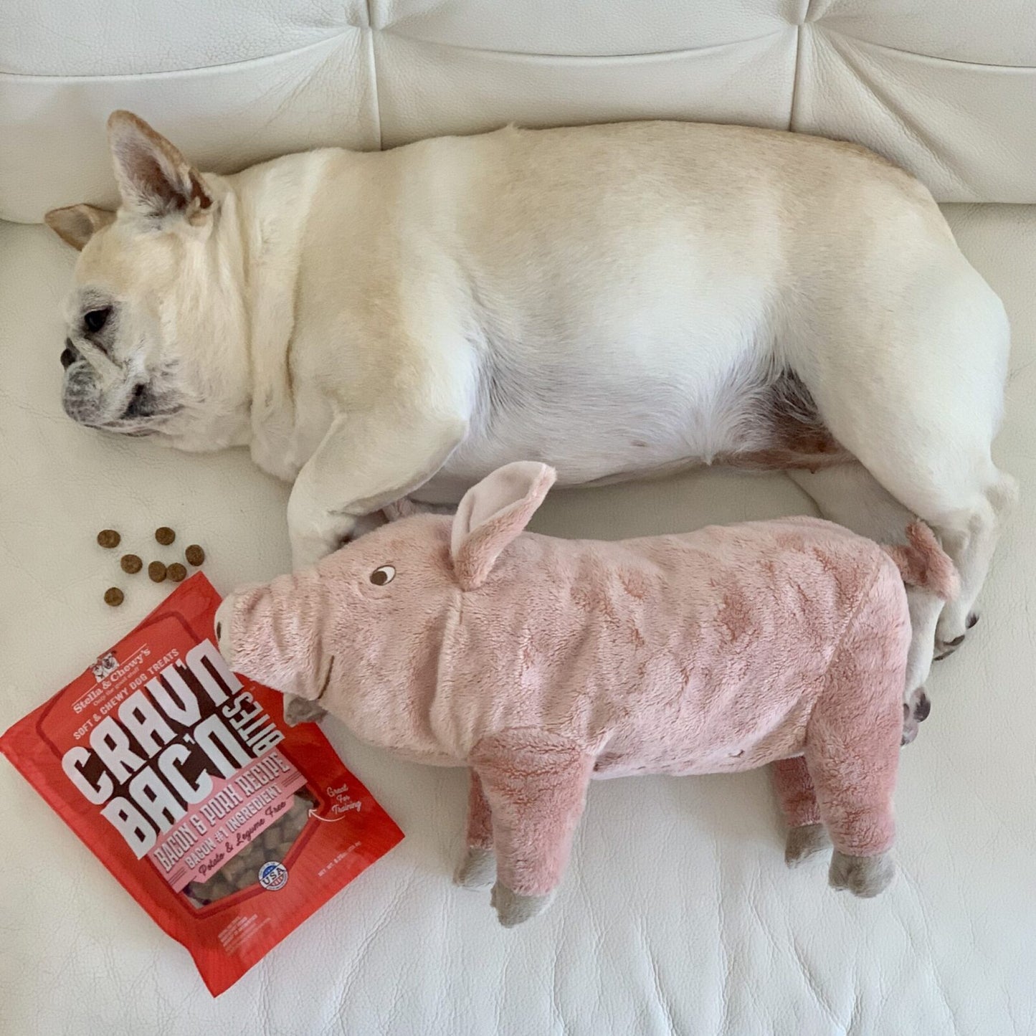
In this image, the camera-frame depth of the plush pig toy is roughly 65.2 centimetres.
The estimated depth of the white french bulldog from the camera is 73.2 centimetres.
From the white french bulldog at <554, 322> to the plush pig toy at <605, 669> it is 20.4 centimetres.
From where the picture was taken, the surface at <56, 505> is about 79.9 centimetres away.
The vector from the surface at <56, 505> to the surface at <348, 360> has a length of 21.7 centimetres.
